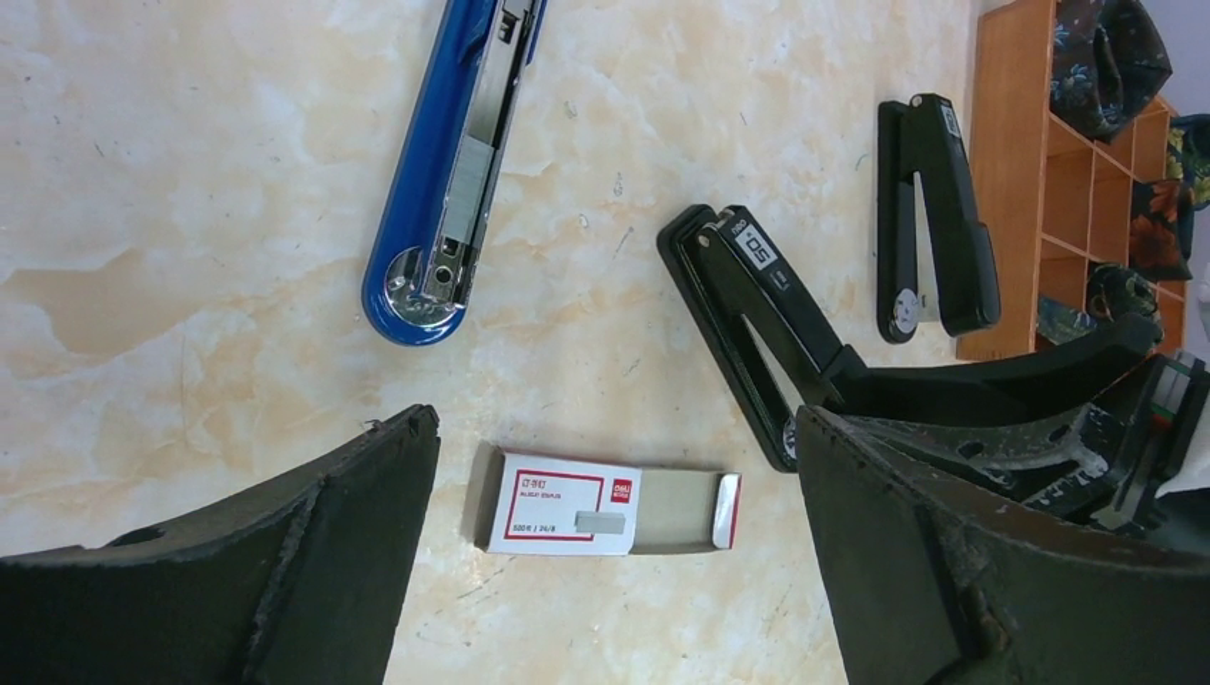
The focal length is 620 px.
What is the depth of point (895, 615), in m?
0.10
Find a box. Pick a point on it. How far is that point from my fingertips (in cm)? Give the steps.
Where the fingertips would meet: pixel (614, 423), depth ≈ 14.9 cm
Box: pixel (577, 507), depth ≈ 25.2 cm
Ahead = object depth - fingertip depth = 25.2 - 14.9 = 10.3 cm
Right of the fingertips ≈ -1.5 cm
Down from the fingertips ≈ 4.8 cm
Straight-line distance = sqrt(ahead^2 + right^2 + down^2) = sqrt(10.3^2 + (-1.5)^2 + 4.8^2) = 11.5 cm
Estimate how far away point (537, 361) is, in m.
0.26
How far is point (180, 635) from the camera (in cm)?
6.2
